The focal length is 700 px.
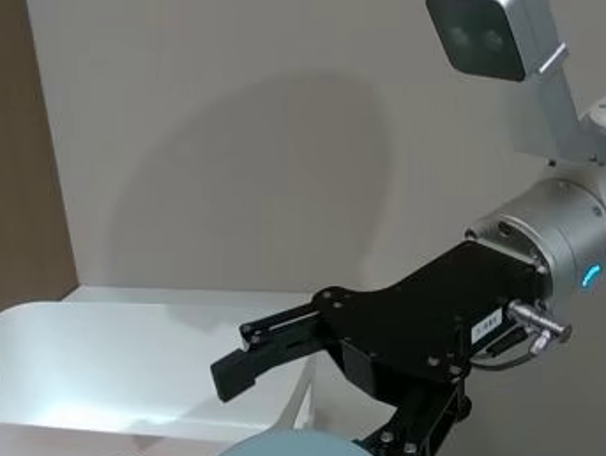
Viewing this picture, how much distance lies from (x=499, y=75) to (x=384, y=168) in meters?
0.546

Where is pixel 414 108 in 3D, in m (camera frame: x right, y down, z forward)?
(0.126, -0.136, 0.817)

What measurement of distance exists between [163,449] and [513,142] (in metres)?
0.273

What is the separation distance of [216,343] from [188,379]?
46 millimetres

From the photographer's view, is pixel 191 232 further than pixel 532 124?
Yes

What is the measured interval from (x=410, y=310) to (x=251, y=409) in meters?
0.355

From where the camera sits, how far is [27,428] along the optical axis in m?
0.435

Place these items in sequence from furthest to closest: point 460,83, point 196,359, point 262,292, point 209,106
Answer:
point 262,292
point 209,106
point 460,83
point 196,359

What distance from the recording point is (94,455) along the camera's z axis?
433 mm

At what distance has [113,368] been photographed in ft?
2.099

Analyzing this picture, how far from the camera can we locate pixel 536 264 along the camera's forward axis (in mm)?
334

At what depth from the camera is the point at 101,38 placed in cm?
86.2

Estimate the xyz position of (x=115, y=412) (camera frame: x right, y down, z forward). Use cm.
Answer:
(-17.8, 17.5, 64.2)

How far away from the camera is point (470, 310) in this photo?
1.016 ft

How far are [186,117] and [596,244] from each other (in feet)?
2.029

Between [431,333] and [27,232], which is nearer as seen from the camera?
[431,333]

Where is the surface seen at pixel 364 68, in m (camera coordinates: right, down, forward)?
(0.069, -0.181, 0.812)

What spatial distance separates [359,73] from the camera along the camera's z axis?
2.674ft

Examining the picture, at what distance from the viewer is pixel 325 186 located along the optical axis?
34.12 inches

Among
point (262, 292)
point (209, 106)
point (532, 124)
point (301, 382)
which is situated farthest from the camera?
point (262, 292)

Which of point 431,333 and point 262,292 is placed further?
point 262,292

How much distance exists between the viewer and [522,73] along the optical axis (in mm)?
288

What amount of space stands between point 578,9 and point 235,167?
42.0 centimetres
